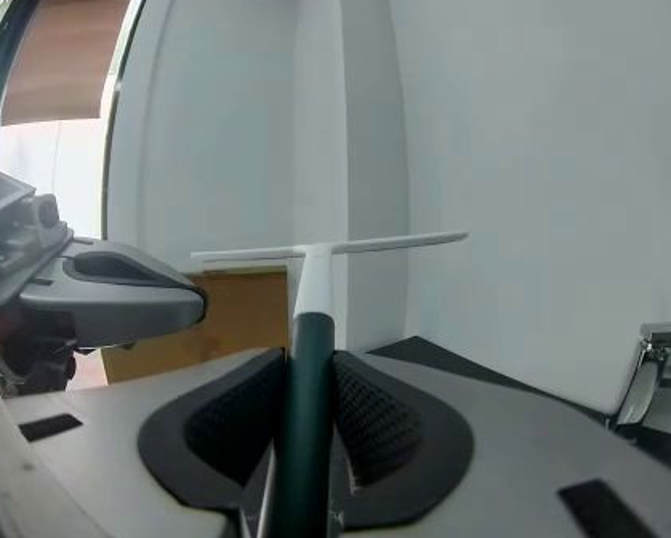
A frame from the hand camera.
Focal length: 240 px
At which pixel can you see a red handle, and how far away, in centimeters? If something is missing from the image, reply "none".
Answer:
none
Estimate the true distance between the point at <372, 189> and the point at <433, 98>. Give it in centimeters. Roughly is fine.
Answer:
28 cm
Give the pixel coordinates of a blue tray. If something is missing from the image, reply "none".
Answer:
none
